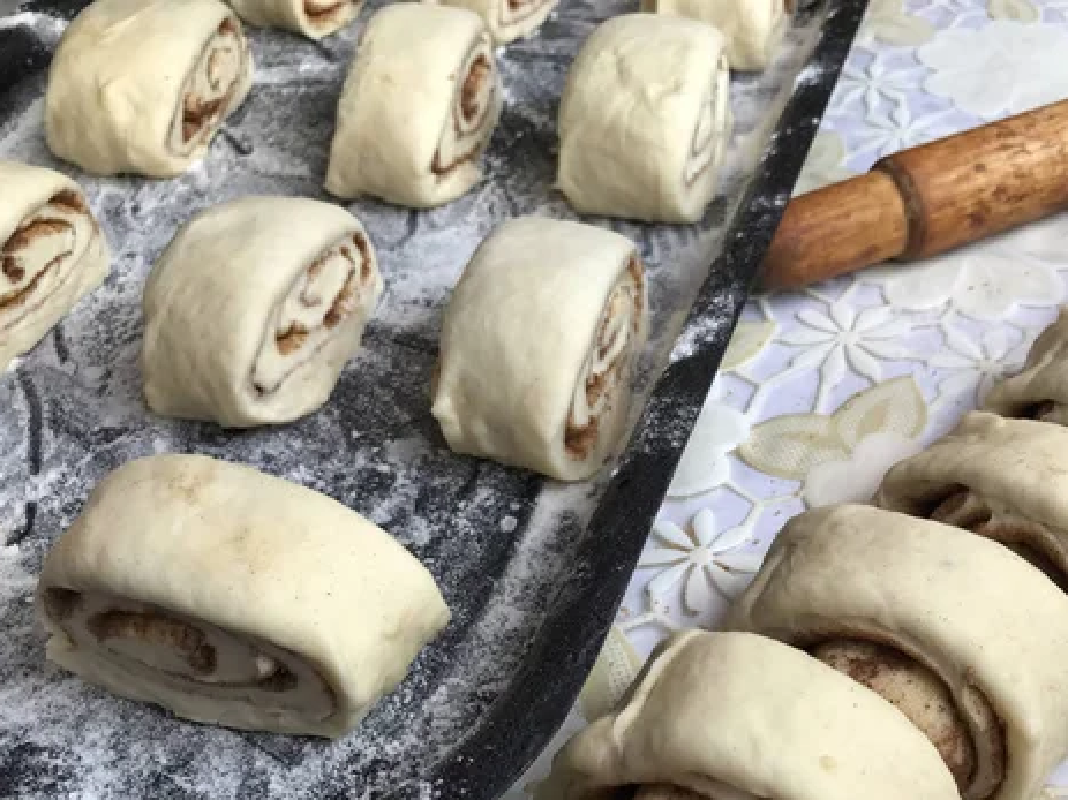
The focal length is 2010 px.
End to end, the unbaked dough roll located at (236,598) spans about 80 millimeters.
